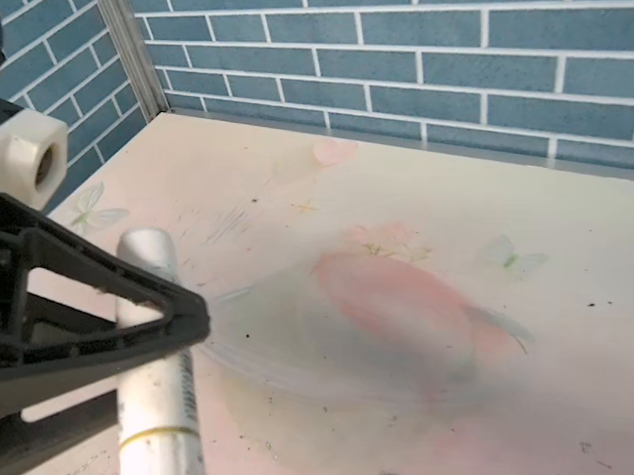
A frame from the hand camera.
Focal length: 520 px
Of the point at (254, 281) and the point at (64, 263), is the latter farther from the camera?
no
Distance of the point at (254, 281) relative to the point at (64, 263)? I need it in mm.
The straight-line distance between the point at (64, 263) and the point at (254, 281) is 342 mm.
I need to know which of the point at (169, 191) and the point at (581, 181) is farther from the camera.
Of the pair the point at (169, 191) and the point at (581, 181), the one farther out is the point at (169, 191).
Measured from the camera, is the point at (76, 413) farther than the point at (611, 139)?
no
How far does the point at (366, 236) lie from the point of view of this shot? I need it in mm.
Looking through the camera, the point at (366, 236) is about 517 mm away.
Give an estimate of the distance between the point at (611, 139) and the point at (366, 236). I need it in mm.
The point at (611, 139) and the point at (366, 236) are 233 mm apart.
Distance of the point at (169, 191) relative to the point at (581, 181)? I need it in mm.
The distance separating the point at (581, 181) and the point at (169, 191) is roughly 421 mm.
